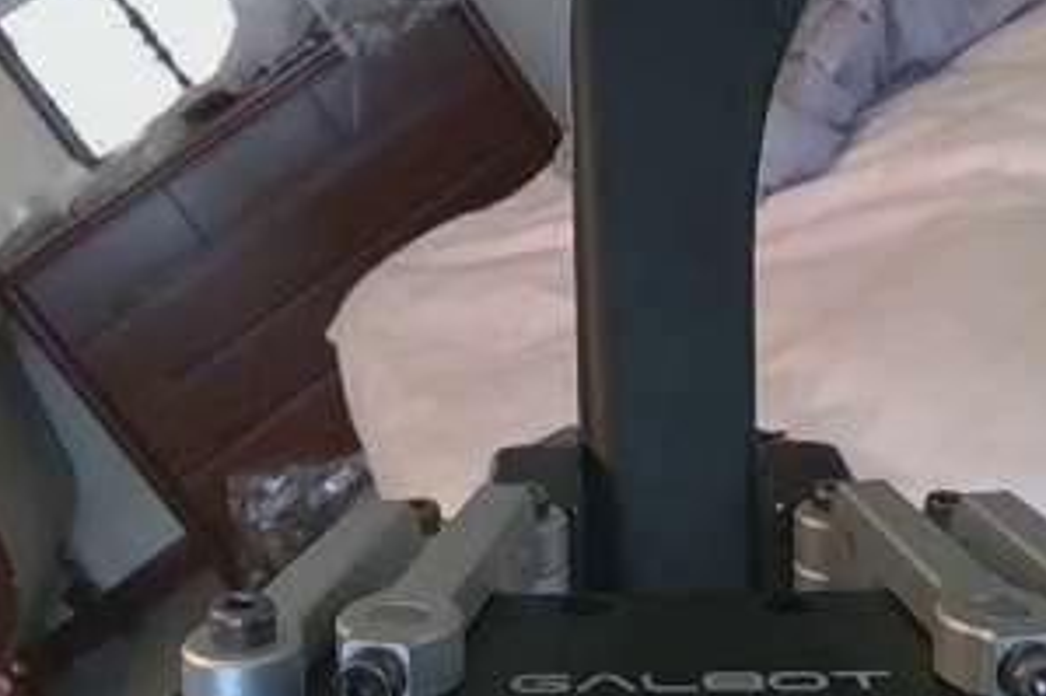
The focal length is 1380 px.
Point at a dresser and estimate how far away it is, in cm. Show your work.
Pixel: (278, 232)
Edge pixels: (110, 434), (533, 94)
Size in pixels = √((533 - 110)² + (434 - 94)²) = 543 px
Physical size ≈ 113.2 cm
Depth = focal length × physical size / size in pixels = 1380 × 113.2 / 543 = 287.7 cm
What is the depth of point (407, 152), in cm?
294.7
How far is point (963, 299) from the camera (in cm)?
62.1
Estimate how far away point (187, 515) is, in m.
2.891
